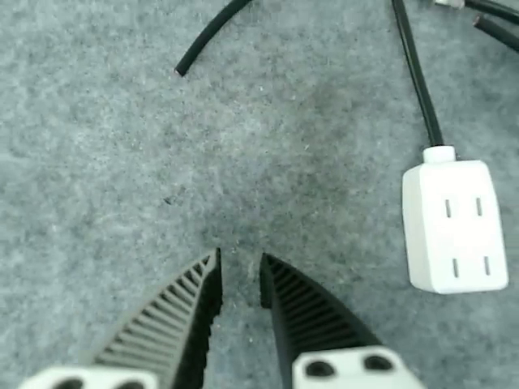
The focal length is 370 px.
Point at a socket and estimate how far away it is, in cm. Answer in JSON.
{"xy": [453, 223], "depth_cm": 12.4}
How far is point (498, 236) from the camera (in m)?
0.123
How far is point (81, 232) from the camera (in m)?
0.137
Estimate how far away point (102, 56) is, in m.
0.147
